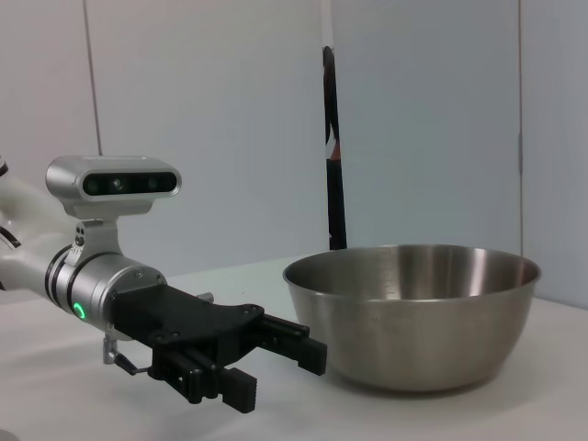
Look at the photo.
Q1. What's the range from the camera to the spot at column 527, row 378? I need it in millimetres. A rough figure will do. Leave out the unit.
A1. 477

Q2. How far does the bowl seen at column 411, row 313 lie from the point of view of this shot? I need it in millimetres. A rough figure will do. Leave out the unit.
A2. 402

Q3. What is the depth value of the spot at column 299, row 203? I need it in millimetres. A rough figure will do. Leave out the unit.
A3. 1029

